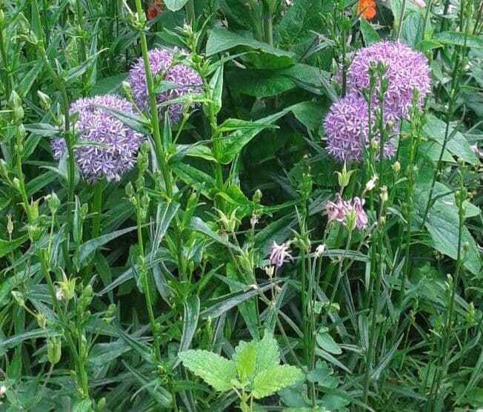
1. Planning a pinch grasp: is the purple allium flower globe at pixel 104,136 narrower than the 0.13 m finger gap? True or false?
true
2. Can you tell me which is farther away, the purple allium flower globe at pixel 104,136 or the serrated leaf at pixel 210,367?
The purple allium flower globe, by depth.
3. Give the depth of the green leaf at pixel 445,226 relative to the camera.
About 1.4 m from the camera.
